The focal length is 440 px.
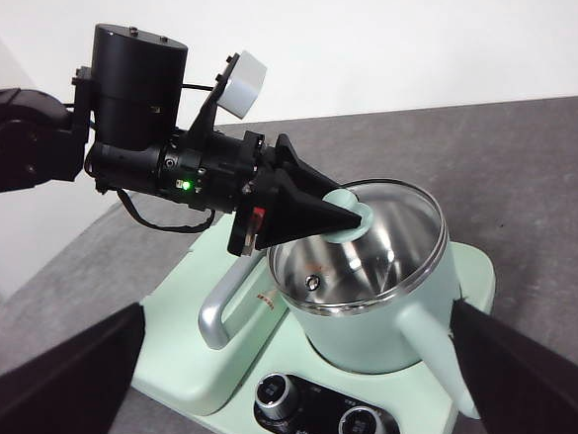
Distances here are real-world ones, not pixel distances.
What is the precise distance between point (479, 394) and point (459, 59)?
0.711 meters

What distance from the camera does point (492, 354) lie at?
3.85 inches

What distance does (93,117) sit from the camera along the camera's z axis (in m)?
0.321

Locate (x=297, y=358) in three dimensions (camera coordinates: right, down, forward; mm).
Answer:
(8, 133, 423)

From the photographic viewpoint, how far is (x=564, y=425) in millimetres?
77

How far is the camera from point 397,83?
2.612ft

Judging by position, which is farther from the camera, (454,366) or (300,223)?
(300,223)

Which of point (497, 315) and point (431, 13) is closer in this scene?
point (497, 315)

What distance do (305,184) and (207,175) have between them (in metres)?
0.095

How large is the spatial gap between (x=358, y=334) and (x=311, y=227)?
9.1cm

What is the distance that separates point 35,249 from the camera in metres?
1.453

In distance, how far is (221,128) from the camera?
43.00 inches

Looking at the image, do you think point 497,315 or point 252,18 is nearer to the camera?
point 497,315

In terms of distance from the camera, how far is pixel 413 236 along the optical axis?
357 millimetres

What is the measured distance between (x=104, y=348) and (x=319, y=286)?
0.272 meters

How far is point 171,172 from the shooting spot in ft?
1.063

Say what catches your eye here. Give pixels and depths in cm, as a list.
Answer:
- lid (388,221): 37.3 cm
- steamer (369,330): 34.4 cm

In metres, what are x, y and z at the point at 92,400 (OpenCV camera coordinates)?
(-0.043, 0.040, 0.099)
